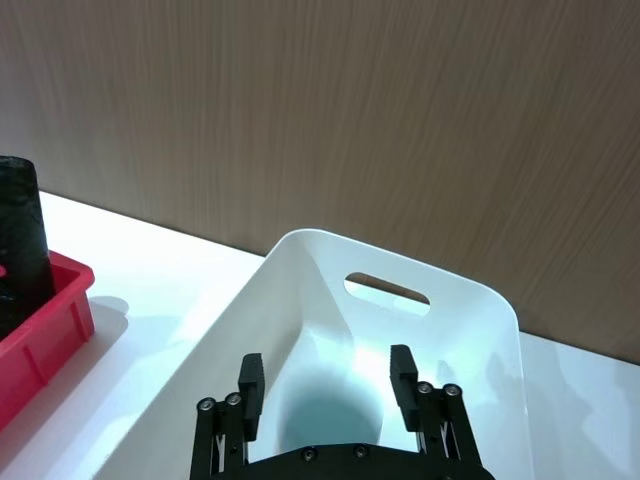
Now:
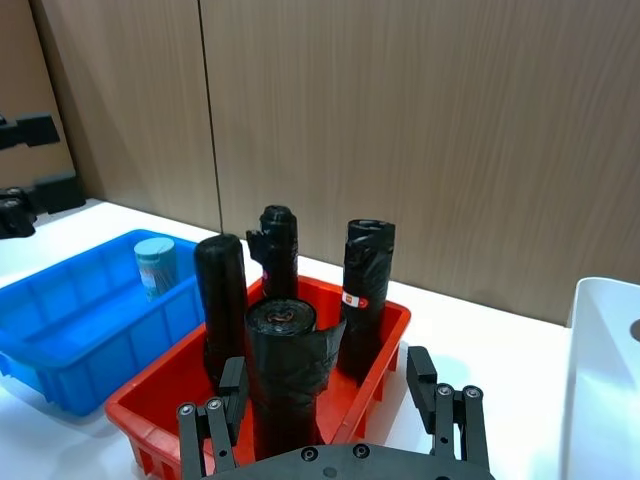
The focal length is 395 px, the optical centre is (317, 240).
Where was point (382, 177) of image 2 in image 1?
[108, 93]
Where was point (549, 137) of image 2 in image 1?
[280, 54]
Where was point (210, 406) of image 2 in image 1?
on the gripper
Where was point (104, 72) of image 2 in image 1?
out of view
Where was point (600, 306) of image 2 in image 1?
[316, 260]
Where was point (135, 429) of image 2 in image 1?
out of view
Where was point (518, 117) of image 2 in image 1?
[244, 23]
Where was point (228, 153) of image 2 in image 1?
out of view
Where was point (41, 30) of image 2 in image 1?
out of view
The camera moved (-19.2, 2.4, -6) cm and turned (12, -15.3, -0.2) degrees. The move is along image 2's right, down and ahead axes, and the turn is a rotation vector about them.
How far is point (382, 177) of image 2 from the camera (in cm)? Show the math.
Same point in image 1: (108, 93)
Lens distortion: small
Corrected for the turn = (108, 93) rotated by (-12, 15.3, 0.2) degrees = (236, 190)
Parallax in x = 236 − 382 = -146 px
Pixels from centre = 236 − 317 = -81 px
Depth = (focal length × move right − pixels from centre × move ahead) ÷ parallax = (395 × (-19.2) − (-81) × (-6)) ÷ (-146) = (-7584 − 486) ÷ (-146) = -8070 ÷ (-146) = 55.3 cm
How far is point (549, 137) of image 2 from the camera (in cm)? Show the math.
Same point in image 1: (280, 54)
Lens distortion: small
Corrected for the turn = (280, 54) rotated by (-12, 15.3, 0.2) degrees = (386, 146)
Parallax in x = 386 − 549 = -163 px
Pixels from centre = 386 − 317 = 69 px
Depth = (focal length × move right − pixels from centre × move ahead) ÷ parallax = (395 × (-19.2) − 69 × (-6)) ÷ (-163) = (-7584 − (-414)) ÷ (-163) = -7170 ÷ (-163) = 44.0 cm
